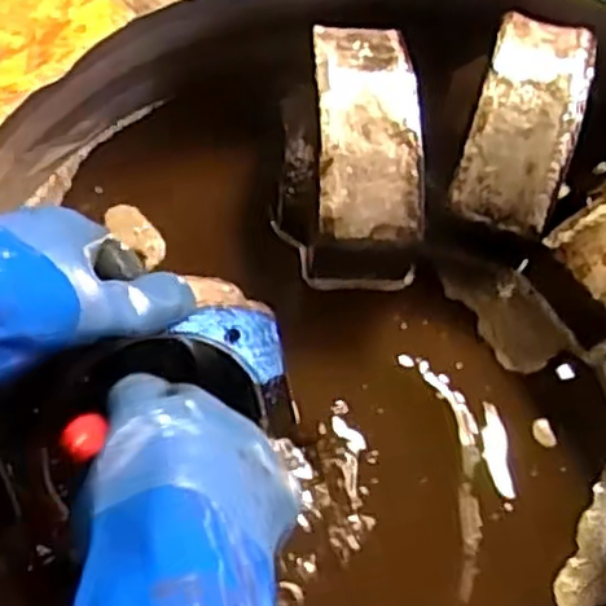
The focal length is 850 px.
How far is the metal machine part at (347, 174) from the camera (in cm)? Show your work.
Opposite edges: (352, 28), (347, 290)
Physical span ≈ 16.6 cm
Span in pixels = √((352 - 347)² + (290 - 28)²) = 262 px
Depth = focal length · physical span / span in pixels = 850 · 16.6 / 262 = 53.9 cm
